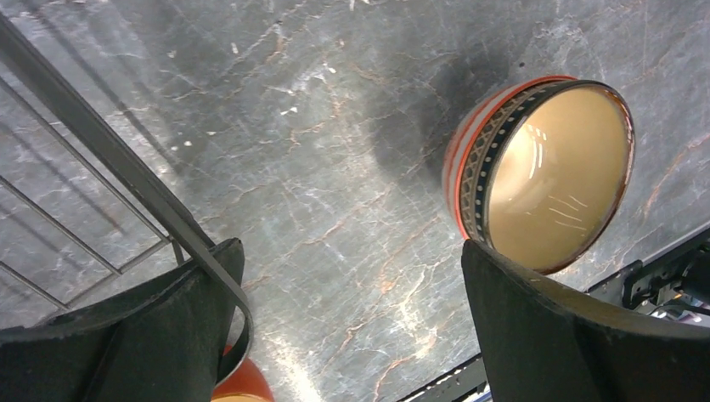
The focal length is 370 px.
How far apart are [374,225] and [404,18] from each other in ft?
0.440

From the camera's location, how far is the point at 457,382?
14.45 inches

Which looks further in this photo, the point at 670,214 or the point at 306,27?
the point at 670,214

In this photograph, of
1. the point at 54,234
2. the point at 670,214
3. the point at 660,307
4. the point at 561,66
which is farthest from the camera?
the point at 660,307

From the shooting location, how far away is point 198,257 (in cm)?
11.6

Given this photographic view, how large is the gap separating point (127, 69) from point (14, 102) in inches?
1.95

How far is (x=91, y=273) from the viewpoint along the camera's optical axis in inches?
8.14

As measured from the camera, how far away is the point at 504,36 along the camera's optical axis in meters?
0.241

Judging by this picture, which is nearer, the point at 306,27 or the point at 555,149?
the point at 306,27

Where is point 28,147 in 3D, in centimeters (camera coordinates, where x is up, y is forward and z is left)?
(2.5, 17.5, 15.6)

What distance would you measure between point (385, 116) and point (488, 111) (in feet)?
0.219

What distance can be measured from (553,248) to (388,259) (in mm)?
112

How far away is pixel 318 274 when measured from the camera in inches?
10.26

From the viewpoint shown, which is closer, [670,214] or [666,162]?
[666,162]

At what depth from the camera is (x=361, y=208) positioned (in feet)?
0.828

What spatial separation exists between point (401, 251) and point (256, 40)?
0.173 meters

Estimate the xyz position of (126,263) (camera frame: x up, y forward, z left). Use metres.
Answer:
(-0.036, 0.212, 0.131)

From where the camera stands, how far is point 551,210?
0.242 m

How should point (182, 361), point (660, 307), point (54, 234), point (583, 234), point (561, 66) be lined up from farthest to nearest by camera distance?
point (660, 307)
point (561, 66)
point (583, 234)
point (54, 234)
point (182, 361)

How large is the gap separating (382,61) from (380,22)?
0.070 feet

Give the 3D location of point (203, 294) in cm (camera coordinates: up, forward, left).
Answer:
(-2.7, 10.7, 4.4)

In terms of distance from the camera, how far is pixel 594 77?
0.922ft

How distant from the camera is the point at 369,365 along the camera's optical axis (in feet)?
1.031
